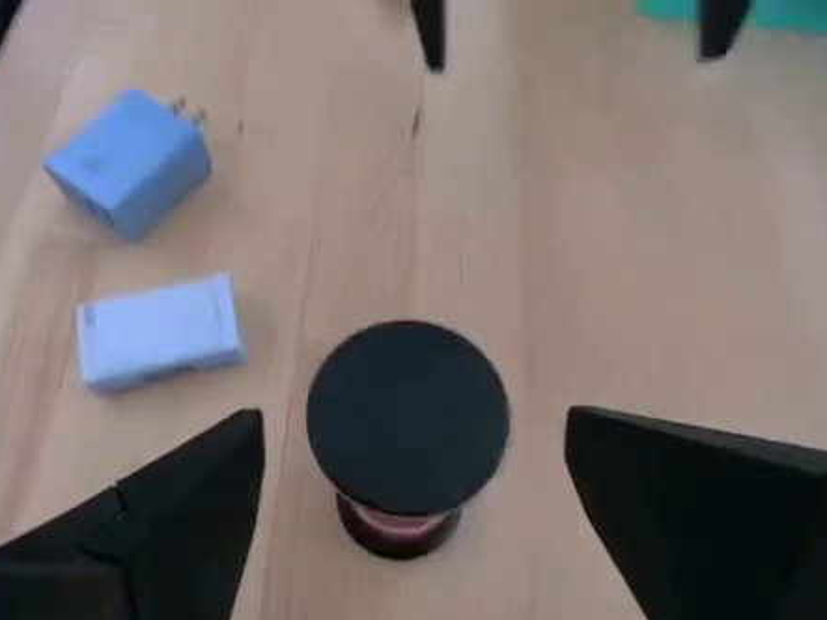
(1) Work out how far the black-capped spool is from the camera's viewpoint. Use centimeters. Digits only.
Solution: 13.8
